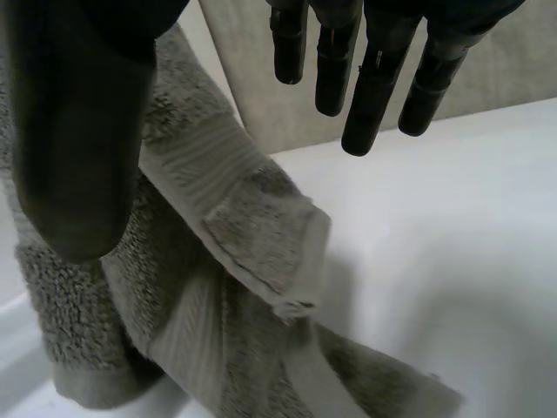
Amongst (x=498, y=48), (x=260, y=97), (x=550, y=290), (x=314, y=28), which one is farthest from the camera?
(x=260, y=97)

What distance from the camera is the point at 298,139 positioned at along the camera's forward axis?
854 millimetres

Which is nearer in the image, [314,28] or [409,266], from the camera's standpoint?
[409,266]

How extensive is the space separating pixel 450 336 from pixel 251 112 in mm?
794

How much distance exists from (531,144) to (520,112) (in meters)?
0.168

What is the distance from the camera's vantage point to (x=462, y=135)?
0.509m

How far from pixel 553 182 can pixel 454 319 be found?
0.184 metres

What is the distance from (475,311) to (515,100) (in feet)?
1.674

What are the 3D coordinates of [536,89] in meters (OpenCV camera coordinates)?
(0.418, -0.187, 0.543)

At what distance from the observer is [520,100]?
0.561 m

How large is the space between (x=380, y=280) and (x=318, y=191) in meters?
0.243

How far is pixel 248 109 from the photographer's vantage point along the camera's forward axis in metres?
0.905

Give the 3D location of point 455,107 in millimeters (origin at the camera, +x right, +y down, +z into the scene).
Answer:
(329, -180, 622)

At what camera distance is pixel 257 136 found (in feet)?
3.051

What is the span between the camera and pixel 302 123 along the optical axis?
0.829m

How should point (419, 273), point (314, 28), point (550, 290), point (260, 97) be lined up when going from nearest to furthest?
point (550, 290) < point (419, 273) < point (314, 28) < point (260, 97)

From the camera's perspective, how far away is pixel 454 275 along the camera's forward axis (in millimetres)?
241

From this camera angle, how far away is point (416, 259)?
26.5 centimetres

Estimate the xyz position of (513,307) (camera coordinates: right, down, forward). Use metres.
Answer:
(0.141, 0.060, 0.201)

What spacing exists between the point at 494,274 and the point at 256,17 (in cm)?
74.4

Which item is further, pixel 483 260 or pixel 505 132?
pixel 505 132

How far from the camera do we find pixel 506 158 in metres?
0.375

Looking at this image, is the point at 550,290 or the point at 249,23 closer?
the point at 550,290
